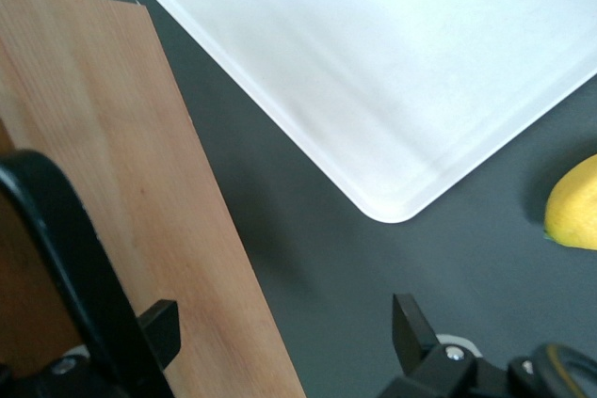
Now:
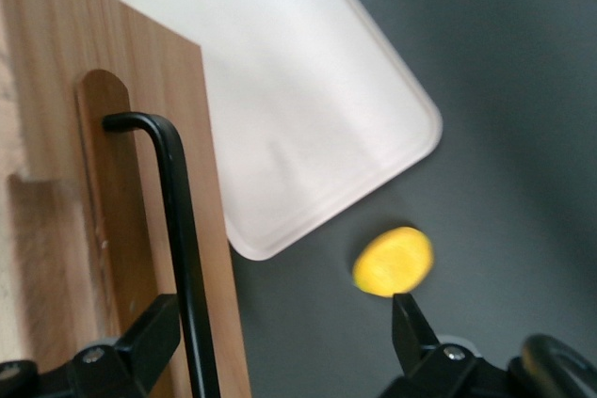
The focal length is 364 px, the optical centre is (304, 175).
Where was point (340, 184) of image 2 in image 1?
[503, 102]
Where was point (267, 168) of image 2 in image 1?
[390, 102]
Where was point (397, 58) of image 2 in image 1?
out of view
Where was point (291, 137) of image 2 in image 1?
[417, 51]
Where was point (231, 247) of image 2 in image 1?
[357, 211]
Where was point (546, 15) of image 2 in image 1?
out of view
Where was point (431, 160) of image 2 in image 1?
out of view
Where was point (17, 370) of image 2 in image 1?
on the gripper
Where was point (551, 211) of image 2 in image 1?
out of view
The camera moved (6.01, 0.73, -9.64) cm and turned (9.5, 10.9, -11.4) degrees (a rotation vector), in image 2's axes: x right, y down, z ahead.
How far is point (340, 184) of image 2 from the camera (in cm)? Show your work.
In image 1: (503, 102)
Lens distortion: small
Without the rotation = (503, 102) rotated by (-9.5, -10.9, 11.4) degrees = (423, 197)
Parallax in x = 423 − 340 = 83 px
Pixels from centre = 423 − 304 = 119 px
Depth = (focal length × move right − pixels from centre × move ahead) / parallax = (364 × 6.01 − 119 × (-9.64)) / 83 = (2187.64 − (-1147.16)) / 83 = 3334.8 / 83 = 40.2 cm
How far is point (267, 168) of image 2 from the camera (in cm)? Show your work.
In image 1: (390, 102)
Lens distortion: small
Without the rotation = (390, 102) rotated by (-9.5, -10.9, 11.4) degrees = (325, 175)
Parallax in x = 325 − 267 = 58 px
Pixels from centre = 325 − 304 = 21 px
Depth = (focal length × move right − pixels from centre × move ahead) / parallax = (364 × 6.01 − 21 × (-9.64)) / 58 = (2187.64 − (-202.44)) / 58 = 2390.08 / 58 = 41.2 cm
